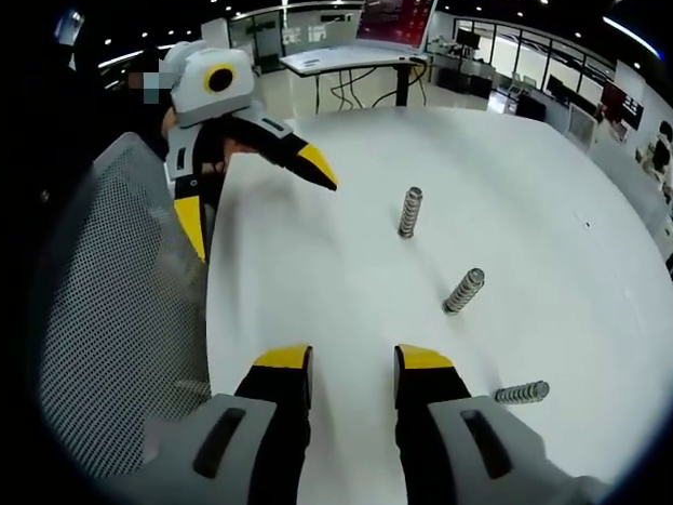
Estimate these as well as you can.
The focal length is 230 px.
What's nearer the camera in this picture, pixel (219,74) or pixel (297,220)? Pixel (219,74)
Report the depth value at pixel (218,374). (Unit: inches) 6.3 inches
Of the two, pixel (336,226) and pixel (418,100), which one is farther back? Pixel (418,100)
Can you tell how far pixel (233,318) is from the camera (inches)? 7.6 inches
